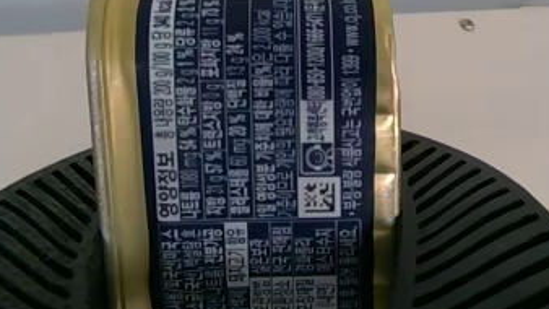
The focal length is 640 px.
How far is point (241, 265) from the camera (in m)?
0.100
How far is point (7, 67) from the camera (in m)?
0.445
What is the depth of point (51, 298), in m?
0.085
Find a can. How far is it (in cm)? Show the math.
Location: (262, 236)
Edge pixels: (102, 228), (397, 202)
Apparent span = sqrt((397 - 102)^2 + (228 - 202)^2) = 296 px
Real span ≈ 4.6 cm
Distance from the camera = focal length * real span / apparent span = 640 * 4.6 / 296 = 9.9 cm
